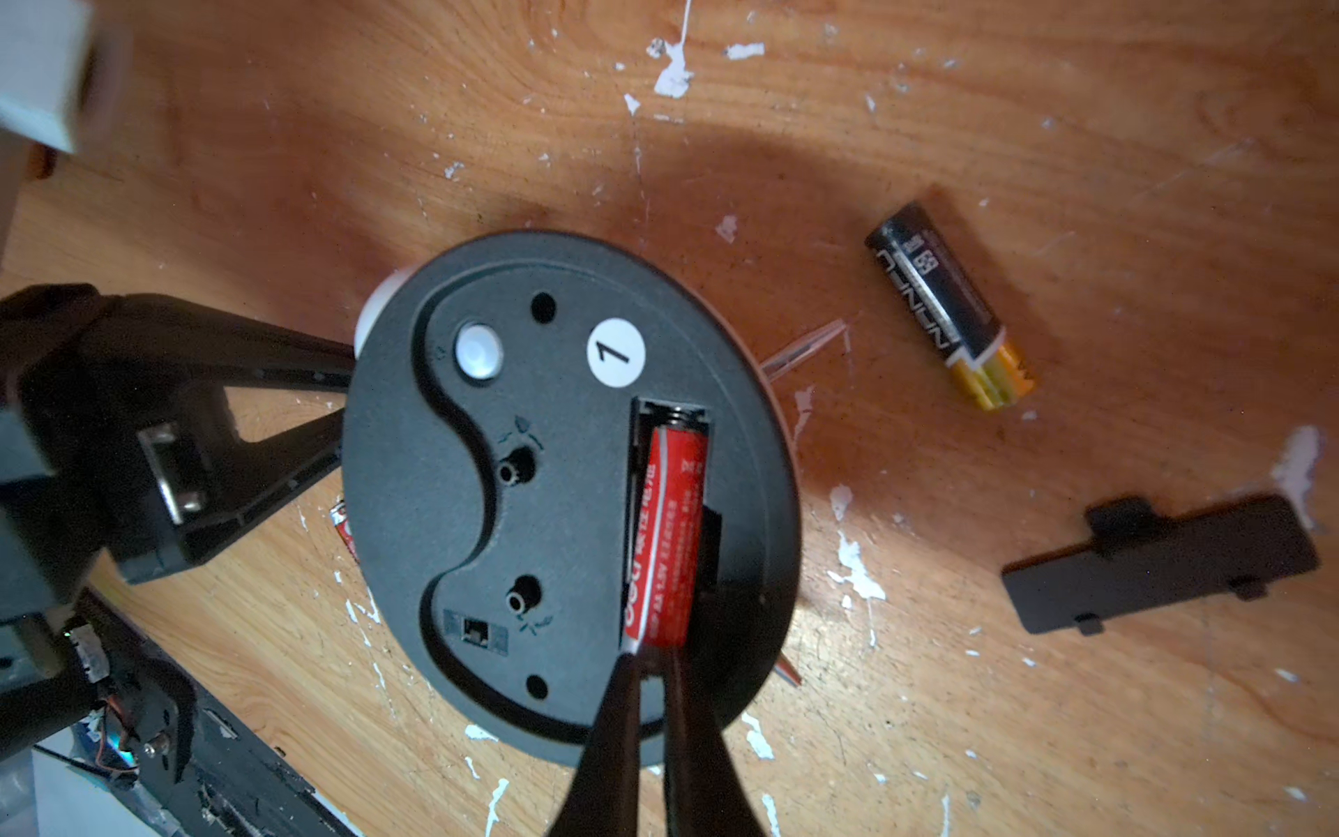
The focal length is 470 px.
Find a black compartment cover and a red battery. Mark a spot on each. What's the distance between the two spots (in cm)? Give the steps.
Black compartment cover: pixel (1159, 563), depth ≈ 10.9 cm
Red battery: pixel (671, 528), depth ≈ 9.2 cm
Gap across the image ≈ 11.5 cm
Depth gap = 10.9 - 9.2 = 1.7 cm
Distance = sqrt(gap across the image^2 + depth gap^2) = sqrt(11.5^2 + 1.7^2) = 11.6 cm
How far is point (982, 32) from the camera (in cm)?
10.9
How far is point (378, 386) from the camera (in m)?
0.112
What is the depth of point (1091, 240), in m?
0.107
